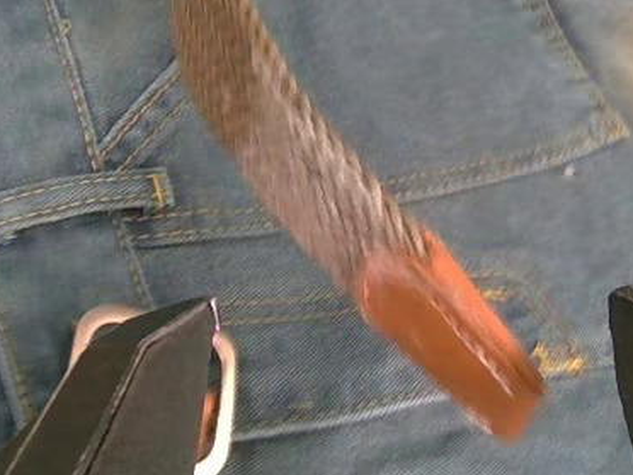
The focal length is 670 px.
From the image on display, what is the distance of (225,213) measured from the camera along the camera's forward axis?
0.21 meters

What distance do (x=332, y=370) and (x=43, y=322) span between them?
0.254ft

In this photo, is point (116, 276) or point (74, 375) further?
point (116, 276)

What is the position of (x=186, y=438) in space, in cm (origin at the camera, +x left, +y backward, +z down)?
(1.7, -8.9, 2.6)

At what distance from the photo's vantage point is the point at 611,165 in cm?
24.7

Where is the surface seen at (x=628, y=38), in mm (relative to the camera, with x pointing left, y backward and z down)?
(-137, -279, -88)

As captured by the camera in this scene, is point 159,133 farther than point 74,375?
Yes

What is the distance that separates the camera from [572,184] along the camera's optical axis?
0.790 ft

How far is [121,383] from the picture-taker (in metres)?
0.07

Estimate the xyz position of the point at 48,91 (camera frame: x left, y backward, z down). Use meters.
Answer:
(0.079, -0.210, -0.044)

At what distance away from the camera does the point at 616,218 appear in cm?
23.8

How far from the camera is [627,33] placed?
0.28 meters

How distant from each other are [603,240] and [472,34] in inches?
3.83

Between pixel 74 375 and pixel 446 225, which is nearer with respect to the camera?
pixel 74 375

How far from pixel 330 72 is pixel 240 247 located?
80 mm

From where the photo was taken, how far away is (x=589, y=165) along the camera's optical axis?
24.5cm

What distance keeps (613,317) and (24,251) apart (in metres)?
0.15

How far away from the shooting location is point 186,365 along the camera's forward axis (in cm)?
8.9

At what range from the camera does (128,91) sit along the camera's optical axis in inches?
8.46

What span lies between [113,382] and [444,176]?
0.18m
